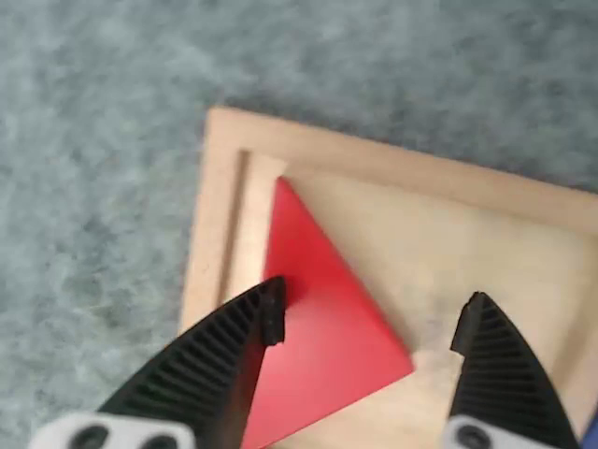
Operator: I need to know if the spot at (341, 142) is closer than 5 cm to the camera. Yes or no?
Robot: No.
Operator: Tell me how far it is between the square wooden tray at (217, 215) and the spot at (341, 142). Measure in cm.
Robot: 4.1 cm.
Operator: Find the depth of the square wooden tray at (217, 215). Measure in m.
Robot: 0.121 m.
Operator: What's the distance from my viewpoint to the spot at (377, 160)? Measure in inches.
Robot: 4.4 in.
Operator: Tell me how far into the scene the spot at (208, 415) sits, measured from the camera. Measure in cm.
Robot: 8.0 cm.
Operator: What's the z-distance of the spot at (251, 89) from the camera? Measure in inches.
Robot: 4.6 in.
